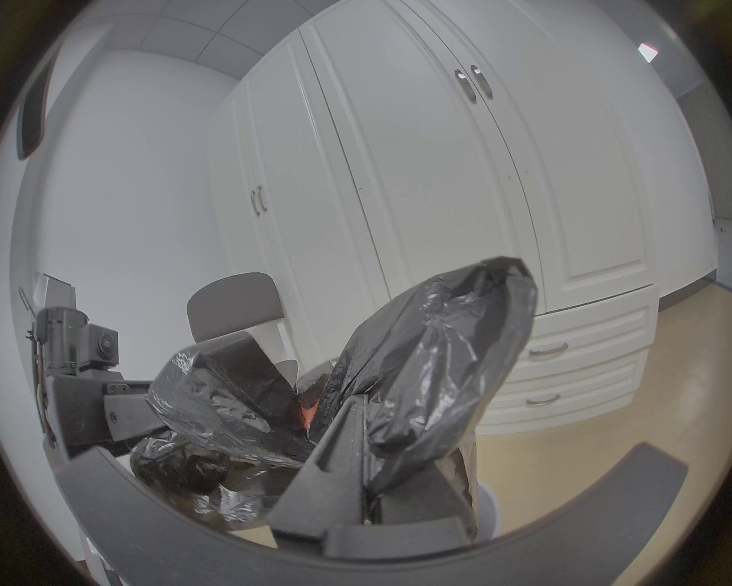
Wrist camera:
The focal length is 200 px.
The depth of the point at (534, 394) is 428 mm.
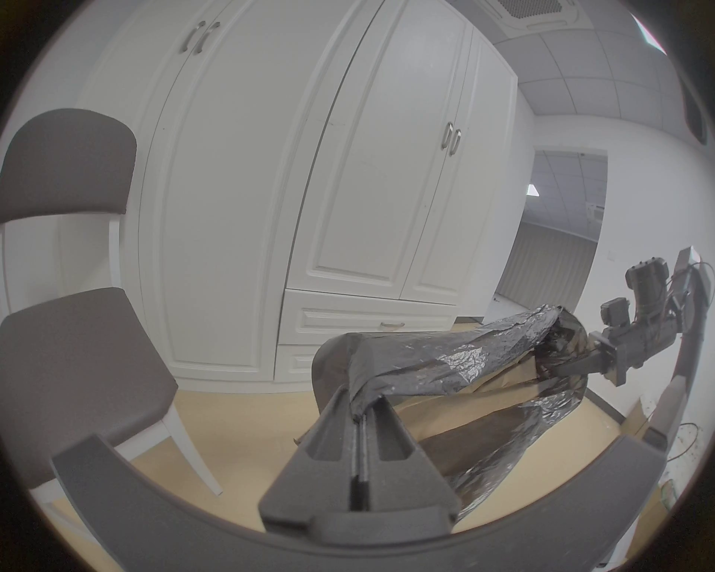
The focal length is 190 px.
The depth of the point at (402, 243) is 607 mm.
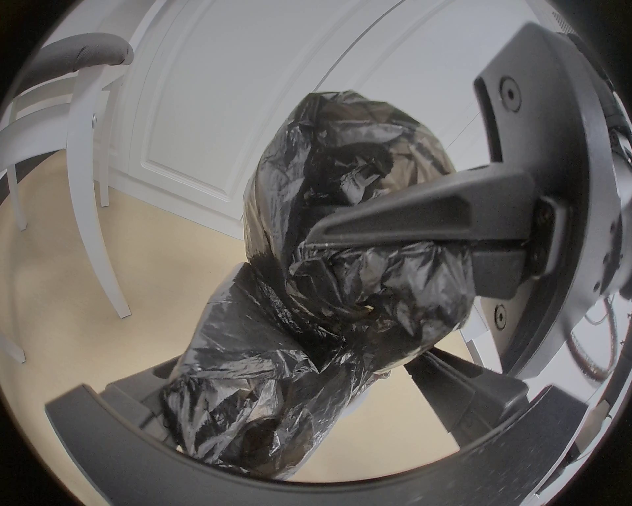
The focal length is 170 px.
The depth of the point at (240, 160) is 384 mm.
